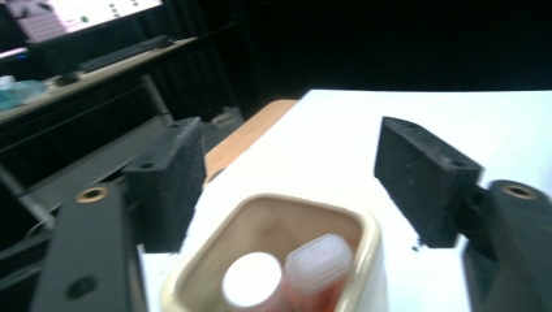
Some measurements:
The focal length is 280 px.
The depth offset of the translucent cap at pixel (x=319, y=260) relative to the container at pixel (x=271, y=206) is -6.0 cm.
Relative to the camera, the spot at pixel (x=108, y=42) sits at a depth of 156.7 cm.
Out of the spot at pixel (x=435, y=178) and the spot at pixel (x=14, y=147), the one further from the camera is the spot at pixel (x=14, y=147).
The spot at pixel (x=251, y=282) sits 11.8 cm from the camera.
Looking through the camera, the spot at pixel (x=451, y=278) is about 19.9 cm away.
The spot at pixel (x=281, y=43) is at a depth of 122.2 cm.
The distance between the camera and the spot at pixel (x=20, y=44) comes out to 114.7 cm.
